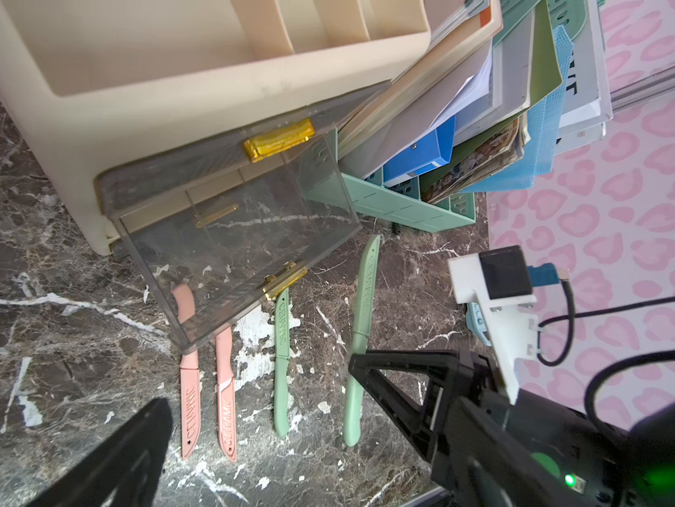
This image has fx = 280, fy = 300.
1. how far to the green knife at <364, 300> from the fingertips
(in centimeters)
16
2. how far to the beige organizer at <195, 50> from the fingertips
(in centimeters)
14
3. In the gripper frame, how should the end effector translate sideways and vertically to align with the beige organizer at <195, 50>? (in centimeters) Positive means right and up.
(-5, 10)
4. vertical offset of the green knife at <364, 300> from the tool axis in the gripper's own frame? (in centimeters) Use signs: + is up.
-6
